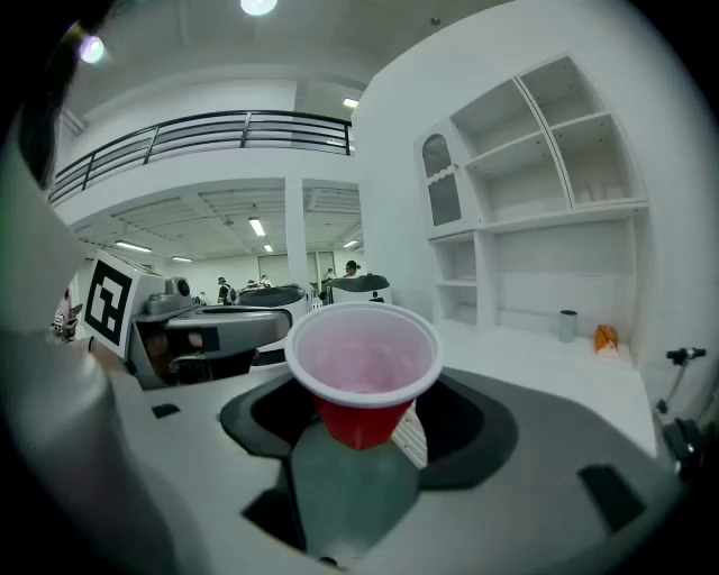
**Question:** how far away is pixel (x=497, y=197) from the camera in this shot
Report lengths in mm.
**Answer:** 709

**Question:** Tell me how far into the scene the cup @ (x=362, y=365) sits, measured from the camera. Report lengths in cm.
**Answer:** 10.5

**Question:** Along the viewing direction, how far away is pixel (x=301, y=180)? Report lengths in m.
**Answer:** 1.862

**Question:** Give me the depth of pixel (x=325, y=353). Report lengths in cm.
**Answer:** 9.6

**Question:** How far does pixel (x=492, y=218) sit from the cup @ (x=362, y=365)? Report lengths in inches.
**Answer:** 40.3

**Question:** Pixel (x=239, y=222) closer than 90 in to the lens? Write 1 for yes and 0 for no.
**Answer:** 0

